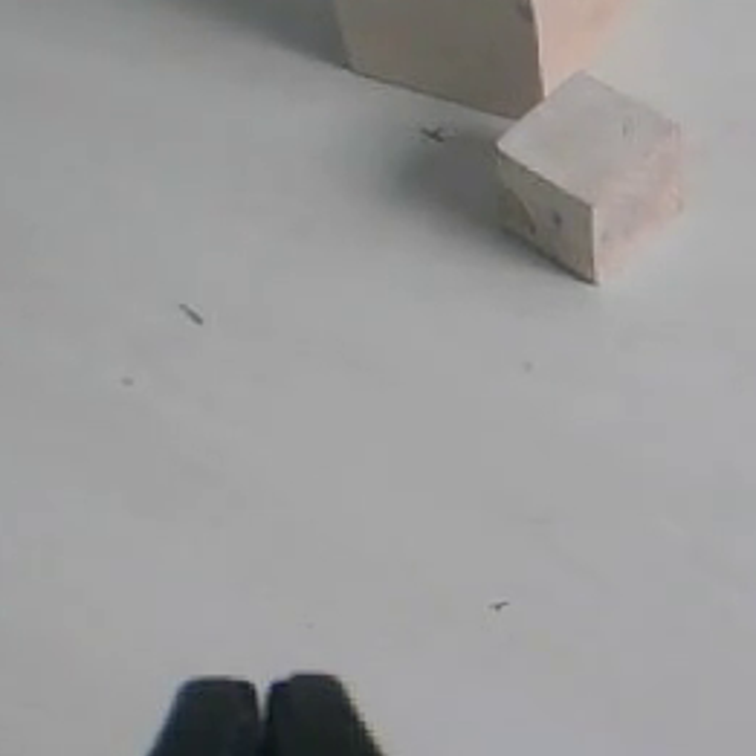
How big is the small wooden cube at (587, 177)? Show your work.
Real size ≈ 5.5 cm
Edge pixels: (522, 236), (658, 114)
Apparent size = √((658 − 522)² + (236 − 114)²) = 183 px
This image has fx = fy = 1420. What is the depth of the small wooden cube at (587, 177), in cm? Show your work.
Distance = focal length × real size / apparent size = 1420 × 5.5 / 183 = 42.7 cm
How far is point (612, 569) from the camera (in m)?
0.39
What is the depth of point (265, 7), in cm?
55.9
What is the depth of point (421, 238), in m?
0.47
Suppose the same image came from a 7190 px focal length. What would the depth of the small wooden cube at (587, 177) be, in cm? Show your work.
Distance = focal length × real size / apparent size = 7190 × 5.5 / 183 = 216.1 cm
